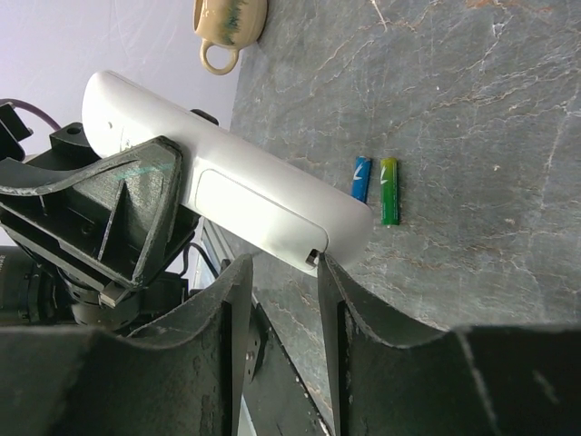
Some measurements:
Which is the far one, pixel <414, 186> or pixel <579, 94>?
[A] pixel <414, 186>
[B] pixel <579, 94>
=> [A]
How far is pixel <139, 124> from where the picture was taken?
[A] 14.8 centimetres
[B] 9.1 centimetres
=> [A]
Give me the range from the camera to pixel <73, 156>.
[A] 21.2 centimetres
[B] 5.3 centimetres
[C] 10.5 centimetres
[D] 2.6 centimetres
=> [A]
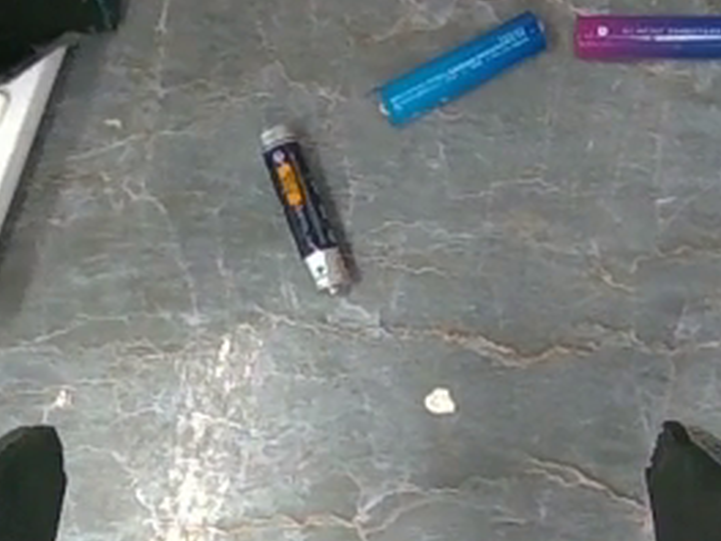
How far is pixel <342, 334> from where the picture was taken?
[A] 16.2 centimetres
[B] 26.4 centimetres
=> [B]
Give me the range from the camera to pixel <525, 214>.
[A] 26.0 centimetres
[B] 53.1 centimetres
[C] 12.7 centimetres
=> [A]
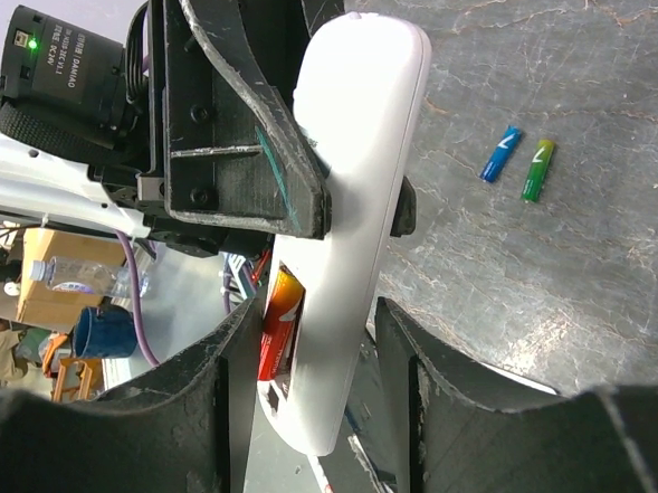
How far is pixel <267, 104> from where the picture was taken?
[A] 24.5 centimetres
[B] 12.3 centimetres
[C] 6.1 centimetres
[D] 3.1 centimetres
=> [B]
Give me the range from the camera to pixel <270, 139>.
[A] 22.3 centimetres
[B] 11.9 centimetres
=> [B]
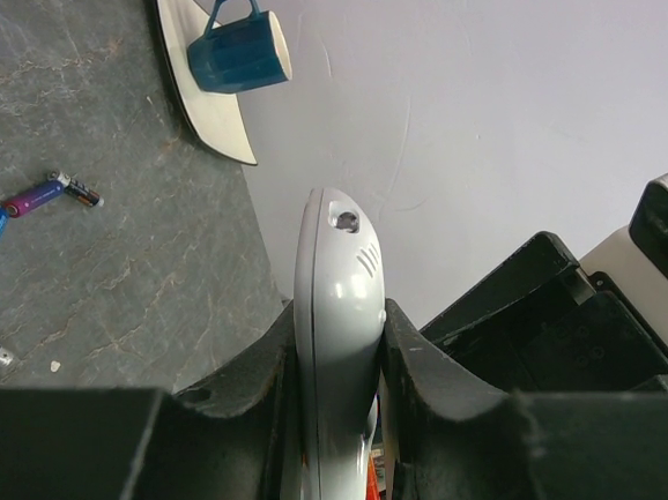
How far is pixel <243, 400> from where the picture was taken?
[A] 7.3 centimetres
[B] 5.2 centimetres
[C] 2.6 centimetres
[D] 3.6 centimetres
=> [A]
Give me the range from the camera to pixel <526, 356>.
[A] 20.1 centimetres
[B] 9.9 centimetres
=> [A]
